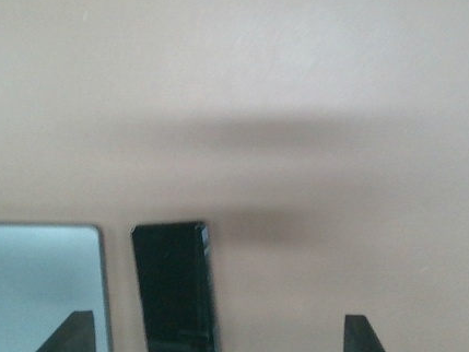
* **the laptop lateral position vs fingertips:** left 9.4 inches
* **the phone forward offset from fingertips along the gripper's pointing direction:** 9.3 inches
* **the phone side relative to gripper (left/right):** left
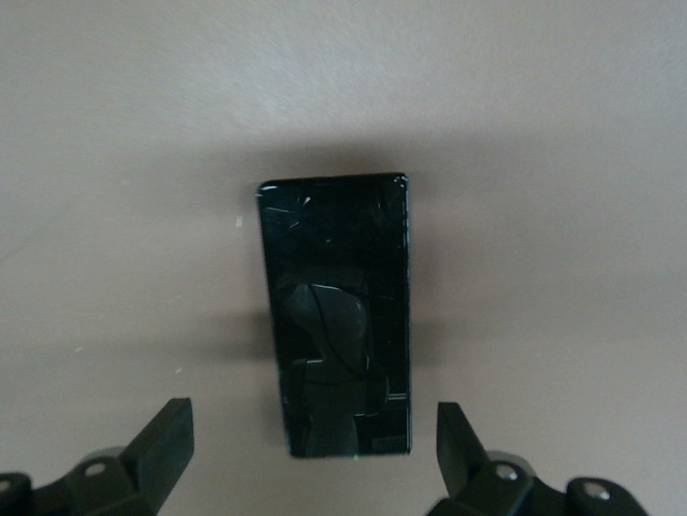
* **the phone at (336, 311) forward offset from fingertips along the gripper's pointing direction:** 1.4 inches
